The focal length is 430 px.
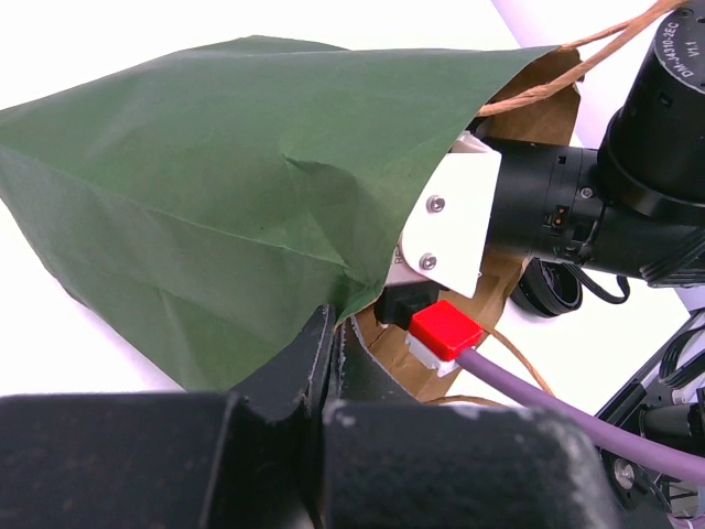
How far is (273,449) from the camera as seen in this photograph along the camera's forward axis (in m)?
0.046

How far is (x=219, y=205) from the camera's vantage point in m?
0.147

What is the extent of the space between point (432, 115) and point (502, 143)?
0.093 meters

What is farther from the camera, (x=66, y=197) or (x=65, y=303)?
(x=65, y=303)

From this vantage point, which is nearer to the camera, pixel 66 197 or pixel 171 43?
pixel 66 197

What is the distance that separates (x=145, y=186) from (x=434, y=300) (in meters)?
0.117

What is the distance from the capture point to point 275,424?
0.138 feet

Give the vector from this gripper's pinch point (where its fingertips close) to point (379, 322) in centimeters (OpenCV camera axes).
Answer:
(1.5, 0.2, 0.5)

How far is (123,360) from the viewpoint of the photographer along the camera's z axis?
30.5cm

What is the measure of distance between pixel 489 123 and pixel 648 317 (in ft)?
1.784

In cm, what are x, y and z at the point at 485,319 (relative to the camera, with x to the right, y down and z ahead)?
(8.2, 3.0, 26.4)

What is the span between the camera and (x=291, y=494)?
0.199 feet

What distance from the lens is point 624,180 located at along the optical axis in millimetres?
170

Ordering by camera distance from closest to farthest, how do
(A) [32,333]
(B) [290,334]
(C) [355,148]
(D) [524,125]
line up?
(C) [355,148]
(B) [290,334]
(D) [524,125]
(A) [32,333]

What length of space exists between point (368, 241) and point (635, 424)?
21.07 inches

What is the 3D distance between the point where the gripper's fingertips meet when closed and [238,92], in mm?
96

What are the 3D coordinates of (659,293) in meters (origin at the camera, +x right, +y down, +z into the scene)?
(0.461, 0.036, 0.639)

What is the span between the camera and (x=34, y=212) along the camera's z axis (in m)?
0.231

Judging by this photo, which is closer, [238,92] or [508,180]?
[238,92]

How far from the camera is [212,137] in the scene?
156 mm

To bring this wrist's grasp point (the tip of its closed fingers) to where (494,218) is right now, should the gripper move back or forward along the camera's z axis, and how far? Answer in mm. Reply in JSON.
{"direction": "forward", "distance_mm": 54}

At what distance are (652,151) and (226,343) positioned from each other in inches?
6.95

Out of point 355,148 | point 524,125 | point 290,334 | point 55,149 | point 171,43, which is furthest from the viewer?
point 171,43

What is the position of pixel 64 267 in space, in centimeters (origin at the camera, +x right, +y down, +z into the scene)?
(-16.3, -0.1, 24.4)

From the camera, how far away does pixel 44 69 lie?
35.6 cm

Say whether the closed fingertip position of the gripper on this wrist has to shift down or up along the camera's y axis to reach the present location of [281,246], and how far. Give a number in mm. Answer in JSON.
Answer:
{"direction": "up", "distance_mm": 24}

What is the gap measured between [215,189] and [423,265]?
7.6cm
